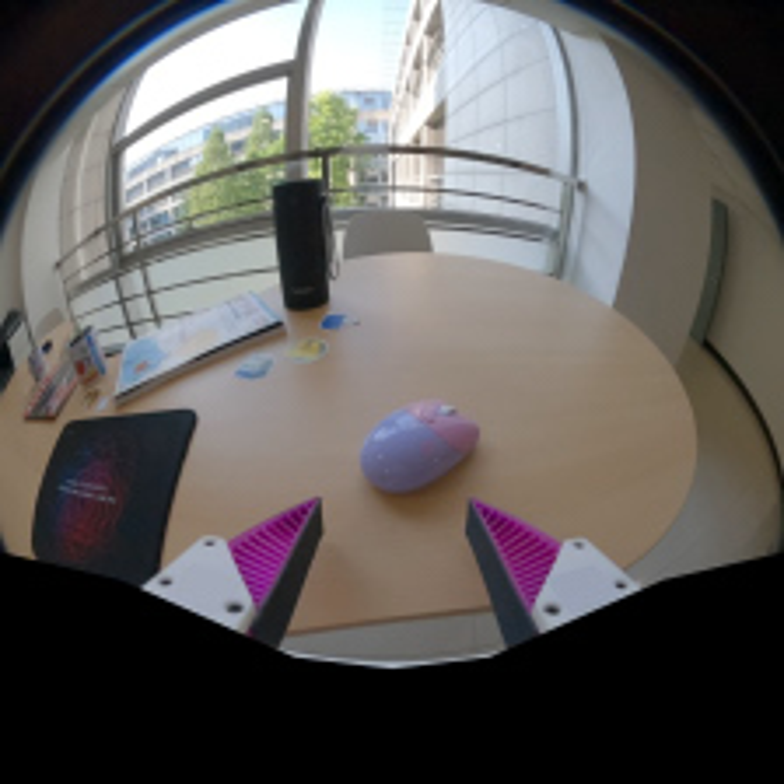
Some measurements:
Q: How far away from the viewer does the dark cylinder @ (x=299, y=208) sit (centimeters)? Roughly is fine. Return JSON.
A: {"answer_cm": 37}
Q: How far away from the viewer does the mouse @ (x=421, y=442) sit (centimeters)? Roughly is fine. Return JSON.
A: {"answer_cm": 21}
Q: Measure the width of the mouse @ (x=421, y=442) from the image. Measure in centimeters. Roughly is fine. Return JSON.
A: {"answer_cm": 6}
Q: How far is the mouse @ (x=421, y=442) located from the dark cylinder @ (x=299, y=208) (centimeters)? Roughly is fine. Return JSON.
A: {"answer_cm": 37}
